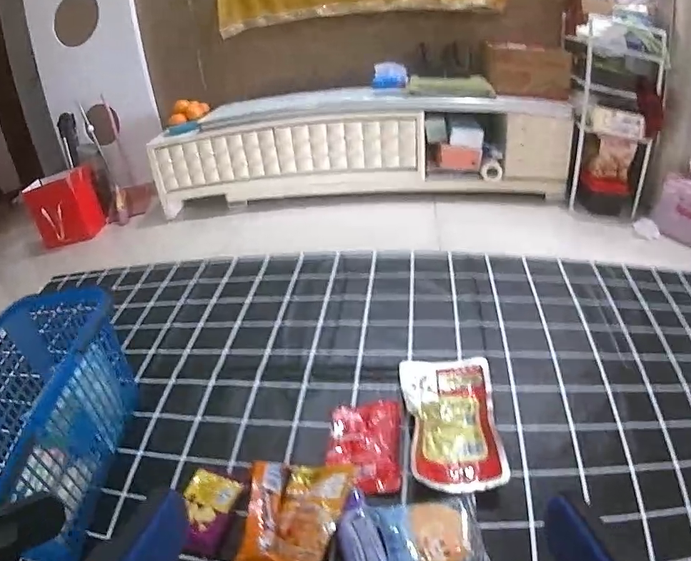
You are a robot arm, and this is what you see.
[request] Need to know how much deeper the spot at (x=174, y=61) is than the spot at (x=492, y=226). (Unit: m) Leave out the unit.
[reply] 0.33
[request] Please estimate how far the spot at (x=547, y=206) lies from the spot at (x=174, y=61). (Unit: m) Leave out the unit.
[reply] 1.83
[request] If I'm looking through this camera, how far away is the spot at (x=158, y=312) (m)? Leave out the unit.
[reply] 0.56
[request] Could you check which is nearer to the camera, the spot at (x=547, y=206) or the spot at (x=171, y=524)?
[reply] spot at (x=171, y=524)
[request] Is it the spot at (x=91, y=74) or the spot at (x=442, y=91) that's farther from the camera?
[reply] spot at (x=91, y=74)
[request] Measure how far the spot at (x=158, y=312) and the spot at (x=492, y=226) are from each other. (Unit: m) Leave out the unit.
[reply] 1.27
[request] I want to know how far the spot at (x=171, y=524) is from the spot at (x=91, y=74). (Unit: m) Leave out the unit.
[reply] 2.46
